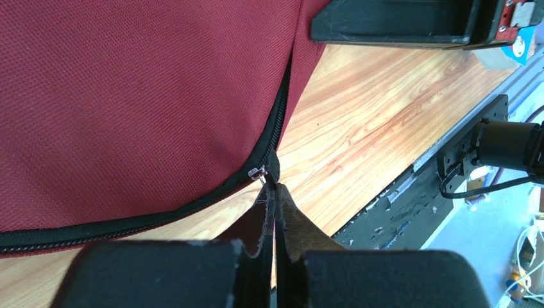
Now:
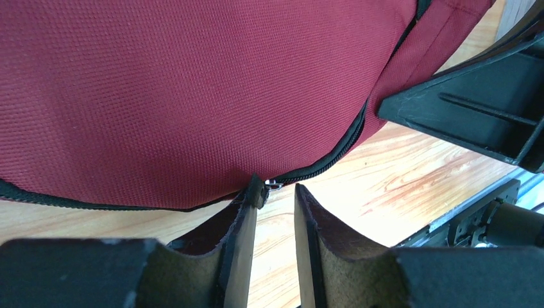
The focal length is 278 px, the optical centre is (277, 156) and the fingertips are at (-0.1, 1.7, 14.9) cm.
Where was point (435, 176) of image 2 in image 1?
[404, 116]
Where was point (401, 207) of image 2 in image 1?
[373, 155]
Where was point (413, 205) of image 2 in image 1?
[387, 149]
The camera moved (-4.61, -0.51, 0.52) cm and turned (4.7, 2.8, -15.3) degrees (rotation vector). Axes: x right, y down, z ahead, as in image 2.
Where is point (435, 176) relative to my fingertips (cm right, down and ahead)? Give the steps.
In image 1: (404, 116)
Lens distortion: small
With the camera's turn undone = (404, 116) rotated by (-4.7, -2.8, 15.3) degrees = (391, 172)
Disparity in x = 391 − 435 = -44 px
Pixels from centre = 391 − 277 = 114 px
Depth = (focal length × move right − pixels from centre × move ahead) / disparity = (278 × (-4.61) − 114 × 0.52) / (-44) = (-1281.58 − 59.28) / (-44) = -1340.86 / (-44) = 30.5 cm
Right of the camera ≈ 17.5 cm
Down from the camera ≈ 2.2 cm
Offset = (right, down, depth) − fingertips = (17.5, 2.2, 30.5) − (-0.1, 1.7, 14.9) = (17.6, 0.5, 15.6) cm
If I closed now, would that point be between the fingertips? no
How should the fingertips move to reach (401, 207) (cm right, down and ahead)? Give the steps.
In image 1: (373, 155)
Lens distortion: small
With the camera's turn undone = (373, 155) rotated by (-4.7, -2.8, 15.3) degrees = (353, 201)
Disparity in x = 353 − 401 = -48 px
Pixels from centre = 353 − 277 = 76 px
Depth = (focal length × move right − pixels from centre × move ahead) / disparity = (278 × (-4.61) − 76 × 0.52) / (-48) = (-1281.58 − 39.52) / (-48) = -1321.1 / (-48) = 27.5 cm
Right of the camera = (x − centre x) × depth / focal length = (401 − 277) × 27.5 / 278 = 12.3 cm
Down from the camera = (y − centre y) × depth / focal length = (207 − 156) × 27.5 / 278 = 5.0 cm
Offset = (right, down, depth) − fingertips = (12.3, 5.0, 27.5) − (-0.1, 1.7, 14.9) = (12.4, 3.3, 12.6) cm
If I closed now, would that point be between the fingertips? no
